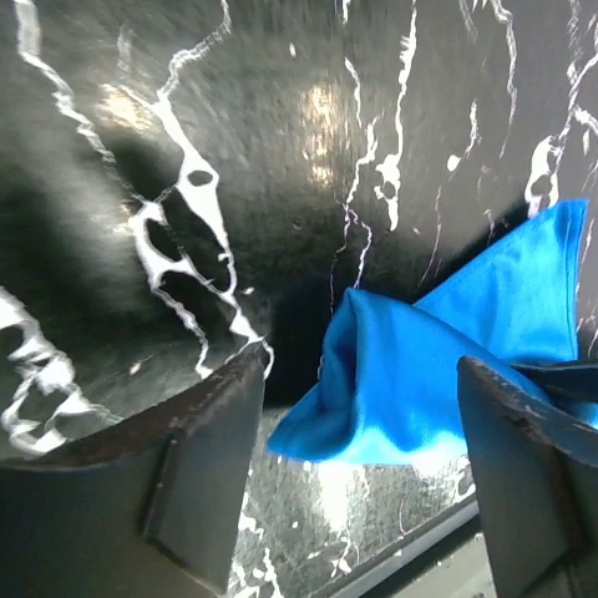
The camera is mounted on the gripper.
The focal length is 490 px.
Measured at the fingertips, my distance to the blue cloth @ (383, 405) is 1.9 cm.
